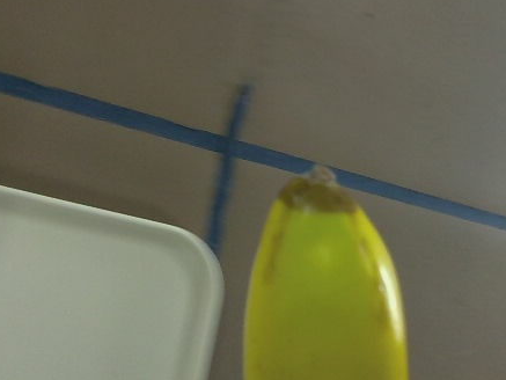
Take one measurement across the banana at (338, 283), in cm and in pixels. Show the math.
Physical size ≈ 3.3 cm
Edges: (249, 283), (397, 283)
Apparent size = 397 − 249 = 148 px
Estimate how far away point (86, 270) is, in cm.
27.5
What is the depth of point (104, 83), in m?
0.285
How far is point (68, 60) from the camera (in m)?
0.278
